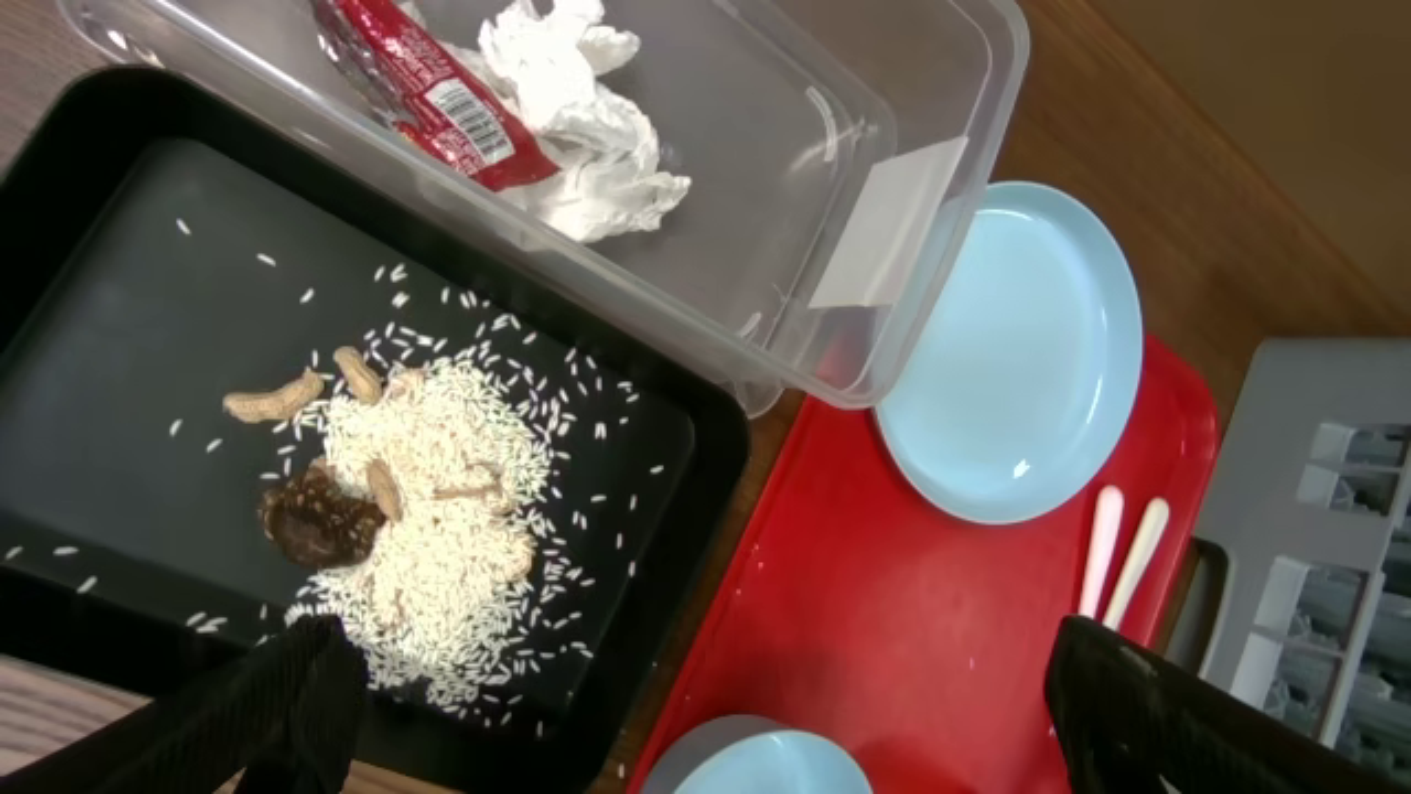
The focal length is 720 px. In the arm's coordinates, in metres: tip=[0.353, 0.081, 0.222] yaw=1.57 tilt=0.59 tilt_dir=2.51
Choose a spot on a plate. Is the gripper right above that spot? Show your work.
Plate: pixel (1006, 406)
Where the gripper would land: (506, 481)
Offset right in the picture ≈ 0.279 m
Offset up in the picture ≈ 0.035 m
Picture right, in the arm's axes = (cos(yaw), sin(yaw)) = (cos(1.57), sin(1.57)) = (0.001, 1.000)
Picture up, in the arm's axes = (-sin(yaw), cos(yaw)) = (-1.000, 0.001)
Move = offset right * picture right + offset up * picture up = 0.279 * (0.001, 1.000) + 0.035 * (-1.000, 0.001) = (-0.035, 0.279) m
Target = tip + move = (0.353, 0.081) + (-0.035, 0.279) = (0.318, 0.360) m
Length of the move = sqrt((-0.035)^2 + 0.279^2) = 0.281 m
Lined up (within 0.02 m)? 0.281 >= 0.02, so no
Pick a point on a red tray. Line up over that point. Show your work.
Red tray: pixel (878, 629)
Where the gripper would land: (506, 481)
Offset right in the picture ≈ 0.197 m
Offset up in the picture ≈ -0.087 m
Picture right, in the arm's axes = (cos(yaw), sin(yaw)) = (cos(1.57), sin(1.57)) = (0.001, 1.000)
Picture up, in the arm's axes = (-sin(yaw), cos(yaw)) = (-1.000, 0.001)
Move = offset right * picture right + offset up * picture up = 0.197 * (0.001, 1.000) + (-0.087) * (-1.000, 0.001) = (0.087, 0.197) m
Target = tip + move = (0.353, 0.081) + (0.087, 0.197) = (0.440, 0.278) m
Length of the move = sqrt(0.087^2 + 0.197^2) = 0.215 m
Lined up to begin with (within 0.02 m)? 0.215 >= 0.02, so no
